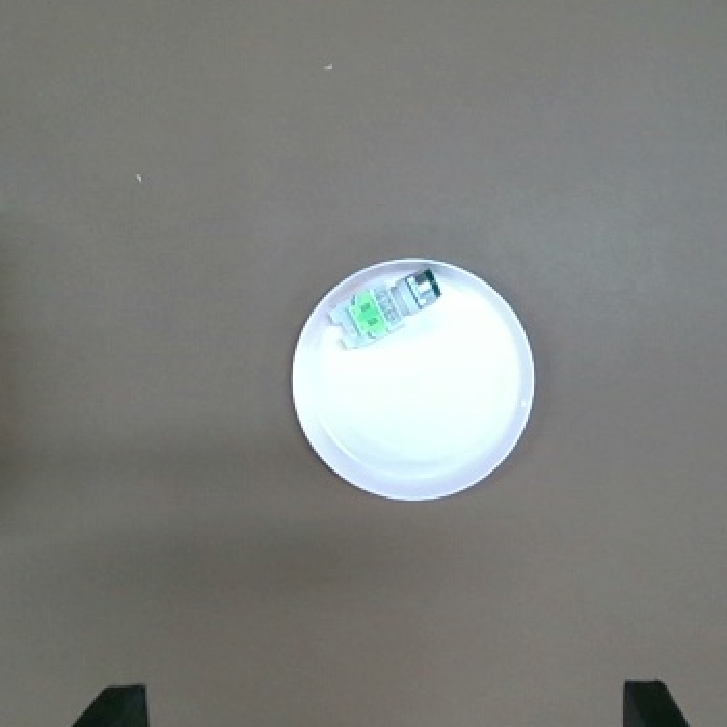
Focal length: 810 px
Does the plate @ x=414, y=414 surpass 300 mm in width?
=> no
